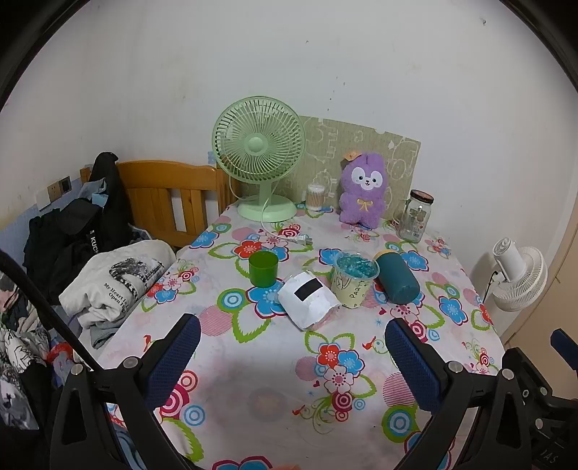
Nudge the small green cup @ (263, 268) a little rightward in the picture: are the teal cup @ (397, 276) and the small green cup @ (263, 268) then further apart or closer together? closer together
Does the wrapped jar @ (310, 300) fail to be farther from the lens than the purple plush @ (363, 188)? yes
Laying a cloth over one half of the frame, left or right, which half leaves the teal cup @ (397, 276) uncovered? left
